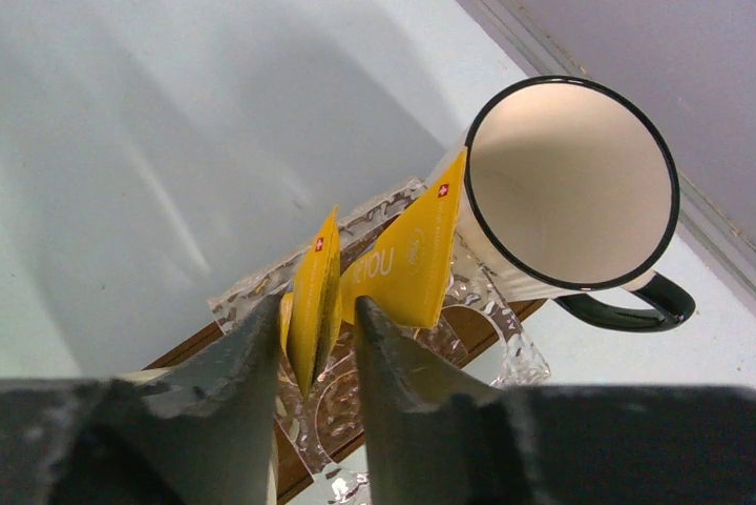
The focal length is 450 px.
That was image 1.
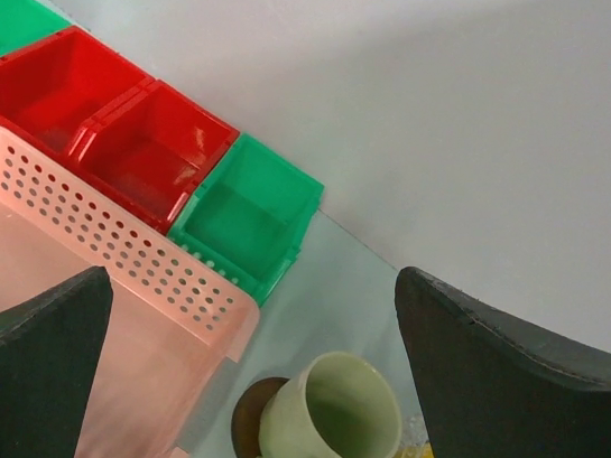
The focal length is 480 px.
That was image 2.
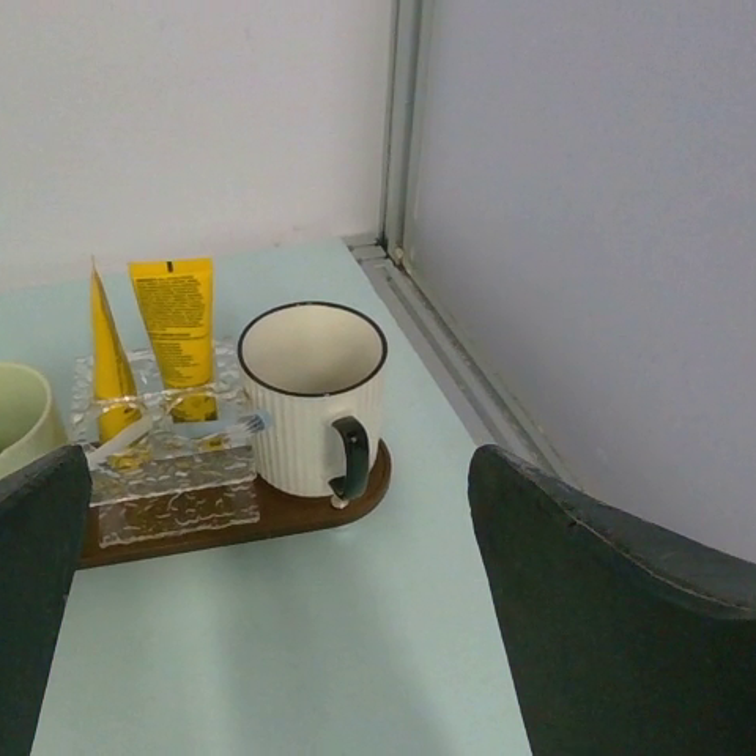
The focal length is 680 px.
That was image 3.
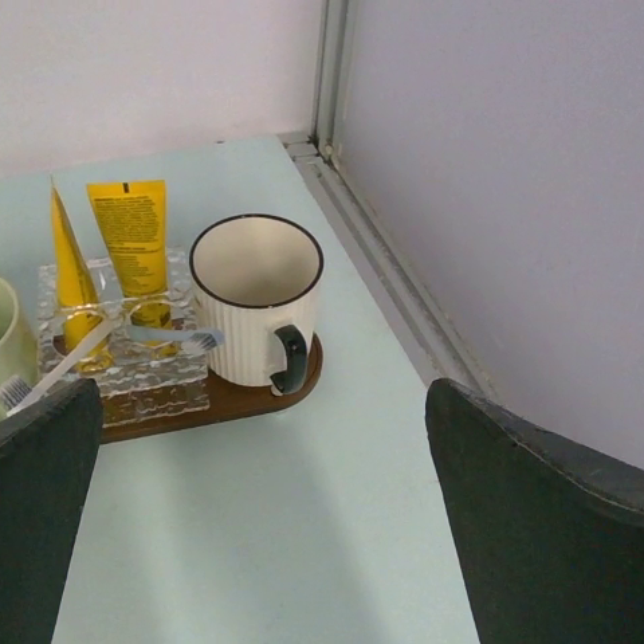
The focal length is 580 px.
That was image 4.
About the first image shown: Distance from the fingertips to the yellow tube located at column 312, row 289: 4.1 centimeters.
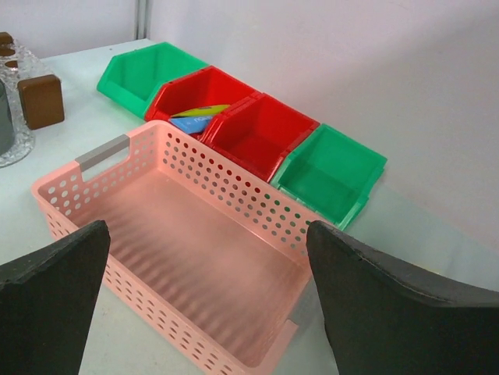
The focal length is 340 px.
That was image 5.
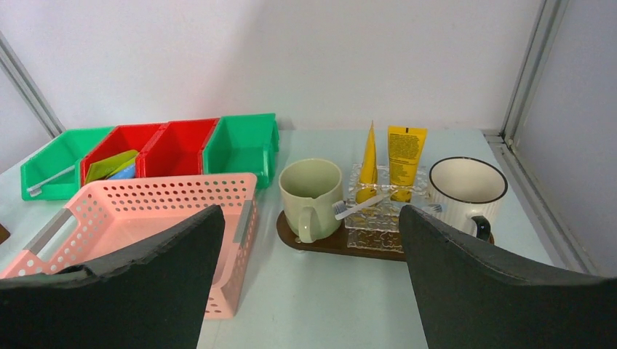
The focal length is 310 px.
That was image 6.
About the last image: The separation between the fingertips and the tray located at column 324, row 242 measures 30.9 centimeters.
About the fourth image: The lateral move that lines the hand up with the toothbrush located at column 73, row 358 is 11.2 centimeters left.
